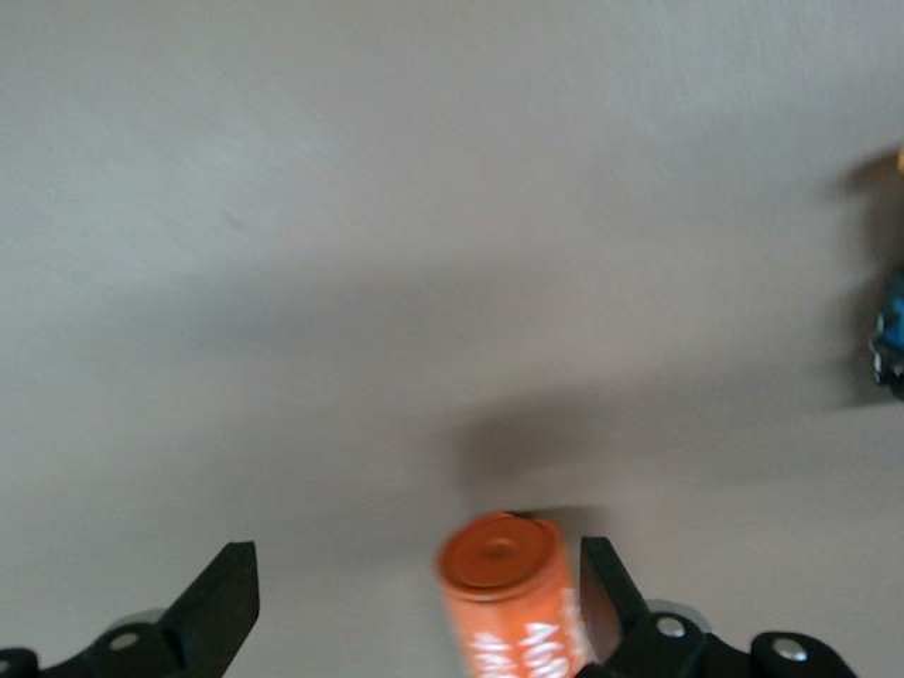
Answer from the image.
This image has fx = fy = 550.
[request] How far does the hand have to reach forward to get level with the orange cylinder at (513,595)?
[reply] 12 mm
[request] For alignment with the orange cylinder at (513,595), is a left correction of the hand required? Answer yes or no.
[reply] no
